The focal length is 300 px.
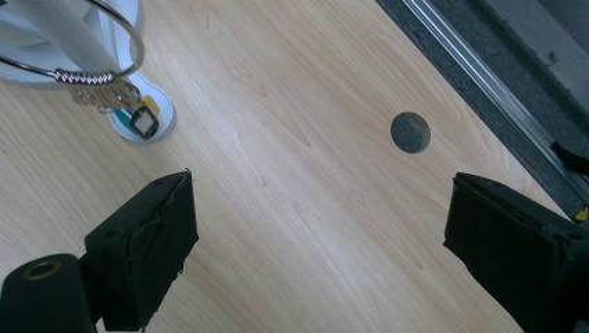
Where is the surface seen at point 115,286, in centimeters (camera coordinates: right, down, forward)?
(-3.7, 2.5, 6.2)

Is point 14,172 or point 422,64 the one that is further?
point 422,64

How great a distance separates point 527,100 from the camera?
3.813 feet

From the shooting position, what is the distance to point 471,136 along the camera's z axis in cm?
36.0

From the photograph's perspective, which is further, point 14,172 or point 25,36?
point 14,172

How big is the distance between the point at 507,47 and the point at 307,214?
4.366 feet

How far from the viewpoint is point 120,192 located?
282mm

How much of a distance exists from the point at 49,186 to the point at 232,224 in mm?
169

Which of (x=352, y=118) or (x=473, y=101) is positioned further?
(x=473, y=101)

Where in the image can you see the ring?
[104, 53]

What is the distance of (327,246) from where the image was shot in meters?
0.305

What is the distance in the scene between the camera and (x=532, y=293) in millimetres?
65

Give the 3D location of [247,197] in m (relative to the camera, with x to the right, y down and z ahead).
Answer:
(-0.045, 0.030, 0.301)

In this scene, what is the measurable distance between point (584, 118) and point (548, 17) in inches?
17.11

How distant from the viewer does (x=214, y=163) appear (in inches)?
11.87

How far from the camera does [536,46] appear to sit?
3.914ft

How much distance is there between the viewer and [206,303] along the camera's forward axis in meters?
0.277

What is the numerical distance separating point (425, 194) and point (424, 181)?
0.051 feet
